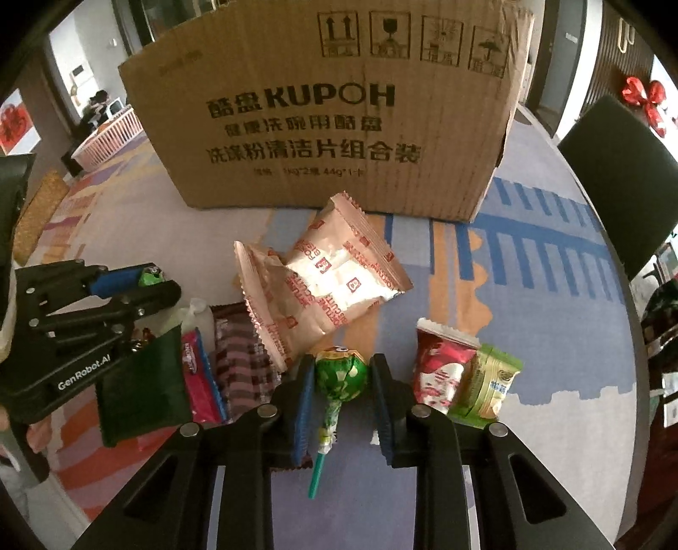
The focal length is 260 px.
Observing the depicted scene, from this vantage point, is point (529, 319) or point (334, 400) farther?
point (529, 319)

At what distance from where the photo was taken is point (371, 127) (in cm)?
11.3

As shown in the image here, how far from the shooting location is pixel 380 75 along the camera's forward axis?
8.5 centimetres

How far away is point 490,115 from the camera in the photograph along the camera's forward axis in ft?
0.290

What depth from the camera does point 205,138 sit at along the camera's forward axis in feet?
0.414

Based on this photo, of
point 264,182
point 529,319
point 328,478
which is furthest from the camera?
point 264,182

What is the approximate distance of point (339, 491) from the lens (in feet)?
0.325

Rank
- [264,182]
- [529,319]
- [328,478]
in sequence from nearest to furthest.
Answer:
[328,478], [529,319], [264,182]

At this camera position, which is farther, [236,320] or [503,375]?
[236,320]

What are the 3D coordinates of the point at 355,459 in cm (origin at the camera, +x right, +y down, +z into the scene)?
(0.6, 8.1, 10.7)

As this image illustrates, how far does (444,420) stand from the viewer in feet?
0.222

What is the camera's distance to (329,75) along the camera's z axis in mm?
88

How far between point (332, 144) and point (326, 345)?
0.356ft

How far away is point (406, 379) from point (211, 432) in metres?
0.093

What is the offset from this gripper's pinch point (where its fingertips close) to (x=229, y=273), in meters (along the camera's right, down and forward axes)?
(-0.076, -0.048, 0.033)

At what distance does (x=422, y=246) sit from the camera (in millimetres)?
160

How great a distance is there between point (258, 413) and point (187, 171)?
17.3 cm

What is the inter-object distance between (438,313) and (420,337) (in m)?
0.026

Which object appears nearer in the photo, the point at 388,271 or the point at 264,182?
the point at 388,271

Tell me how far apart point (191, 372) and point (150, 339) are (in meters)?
0.041

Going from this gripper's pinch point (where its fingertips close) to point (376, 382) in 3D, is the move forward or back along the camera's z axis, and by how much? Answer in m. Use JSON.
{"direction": "back", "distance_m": 0.033}

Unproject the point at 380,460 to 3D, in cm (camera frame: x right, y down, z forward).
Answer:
(1.8, 8.1, 10.6)

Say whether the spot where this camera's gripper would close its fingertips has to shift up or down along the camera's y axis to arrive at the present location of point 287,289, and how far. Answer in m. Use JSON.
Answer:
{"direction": "up", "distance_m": 0.037}

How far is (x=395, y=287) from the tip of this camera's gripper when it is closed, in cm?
4.7

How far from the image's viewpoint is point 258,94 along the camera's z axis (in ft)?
0.327

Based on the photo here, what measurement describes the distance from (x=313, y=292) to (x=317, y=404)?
0.057 m

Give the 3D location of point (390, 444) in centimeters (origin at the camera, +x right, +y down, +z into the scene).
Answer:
(1.4, 4.5, 6.6)
